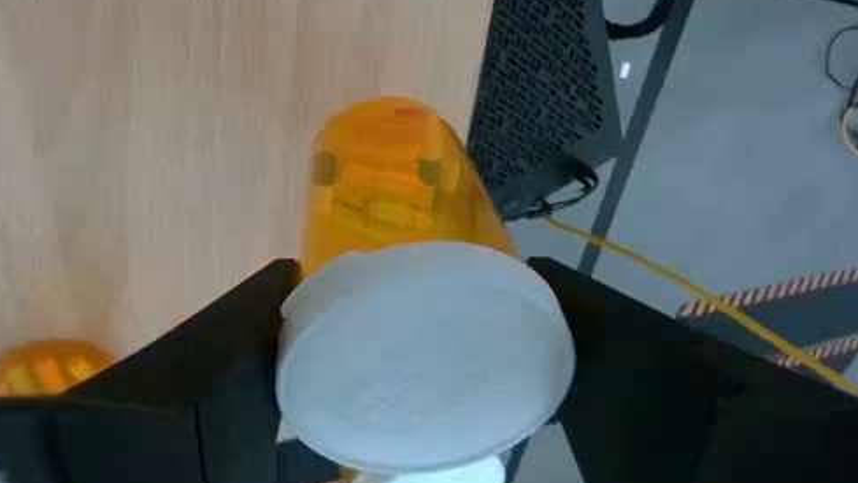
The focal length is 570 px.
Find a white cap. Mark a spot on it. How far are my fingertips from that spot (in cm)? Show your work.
Where the fingertips would meet: at (410, 278), depth ≈ 10.9 cm
White cap: at (429, 348), depth ≈ 8.2 cm
Forward = object depth - fingertip depth = 8.2 - 10.9 = -2.7 cm
Right of the fingertips ≈ 0.0 cm
Down from the fingertips ≈ 0.6 cm
Total distance = √(forward² + right² + down²) = √((-2.7)² + 0.0² + 0.6²) = 2.8 cm
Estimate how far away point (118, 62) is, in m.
0.130
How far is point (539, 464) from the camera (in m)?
2.432
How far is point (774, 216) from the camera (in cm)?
201.4
